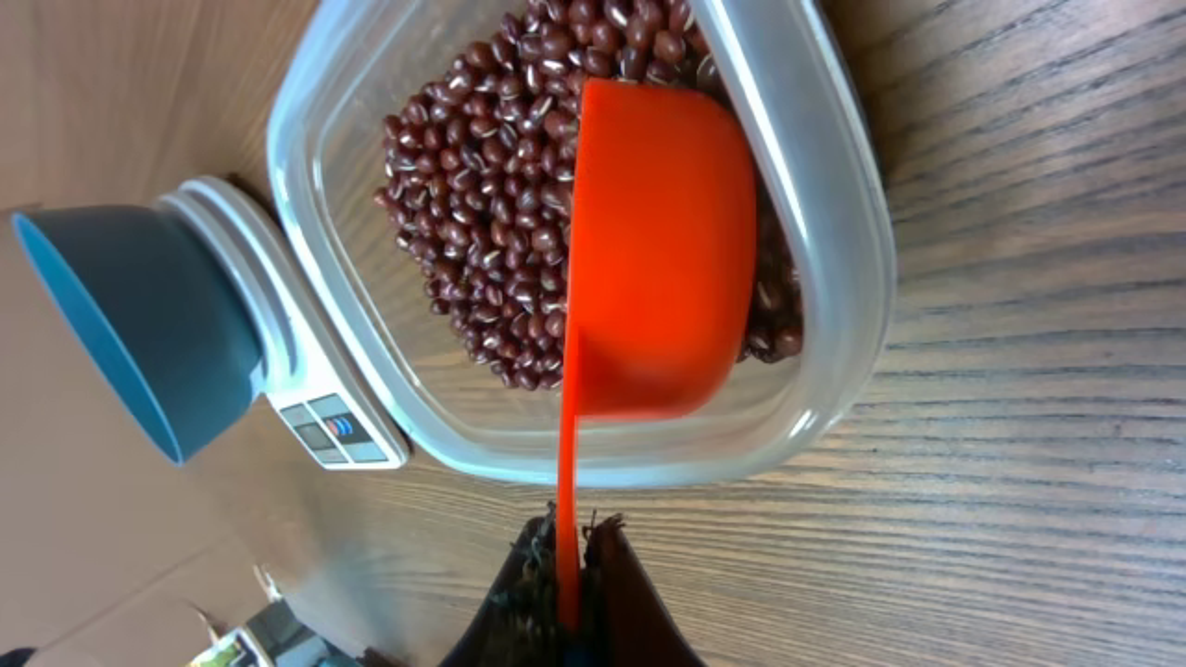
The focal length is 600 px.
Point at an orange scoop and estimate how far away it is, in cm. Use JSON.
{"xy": [664, 201], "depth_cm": 10.1}
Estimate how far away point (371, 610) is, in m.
0.671
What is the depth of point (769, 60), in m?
0.074
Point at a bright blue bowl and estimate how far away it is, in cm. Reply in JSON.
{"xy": [134, 278], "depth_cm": 30.5}
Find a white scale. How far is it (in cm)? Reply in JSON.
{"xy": [315, 388], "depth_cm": 38.8}
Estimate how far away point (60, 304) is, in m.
0.395
